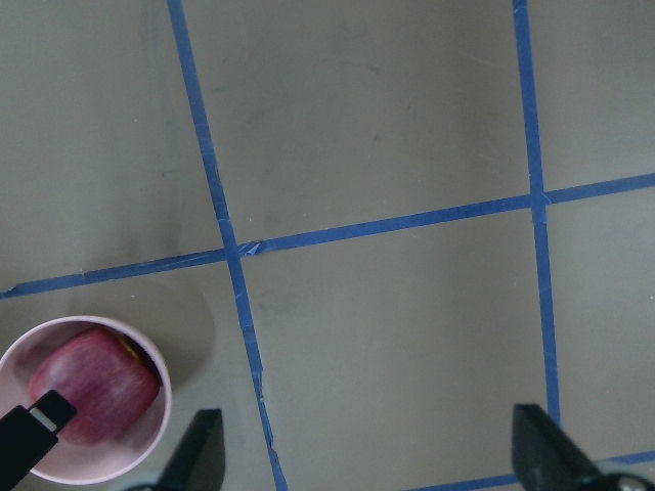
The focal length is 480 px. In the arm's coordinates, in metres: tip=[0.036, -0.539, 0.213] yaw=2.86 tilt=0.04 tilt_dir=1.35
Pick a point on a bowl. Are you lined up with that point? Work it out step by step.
Bowl: at (69, 464)
Spot straight below the gripper: (346, 282)
Offset right in the picture ≈ -0.209 m
Offset up in the picture ≈ -0.126 m
Picture right, in the arm's axes = (cos(yaw), sin(yaw)) = (cos(2.86), sin(2.86)) = (-0.961, 0.278)
Picture up, in the arm's axes = (-sin(yaw), cos(yaw)) = (-0.278, -0.961)
Move = offset right × picture right + offset up × picture up = -0.209 × (-0.961, 0.278) + (-0.126) × (-0.278, -0.961) = (0.236, 0.063) m
Goal = tip + move = (0.036, -0.539) + (0.236, 0.063) = (0.272, -0.476) m
Length of the move = √(0.236² + 0.063²) = 0.244 m
Lined up (within 0.02 m)? 0.244 ≥ 0.02, so no
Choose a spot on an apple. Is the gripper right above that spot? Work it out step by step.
Apple: at (103, 373)
Spot straight below the gripper: (346, 282)
Offset right in the picture ≈ -0.173 m
Offset up in the picture ≈ -0.052 m
Picture right, in the arm's axes = (cos(yaw), sin(yaw)) = (cos(2.86), sin(2.86)) = (-0.961, 0.278)
Picture up, in the arm's axes = (-sin(yaw), cos(yaw)) = (-0.278, -0.961)
Move = offset right × picture right + offset up × picture up = -0.173 × (-0.961, 0.278) + (-0.052) × (-0.278, -0.961) = (0.181, 0.002) m
Goal = tip + move = (0.036, -0.539) + (0.181, 0.002) = (0.217, -0.537) m
Length of the move = √(0.181² + 0.002²) = 0.181 m
Lined up (within 0.02 m)? 0.181 ≥ 0.02, so no
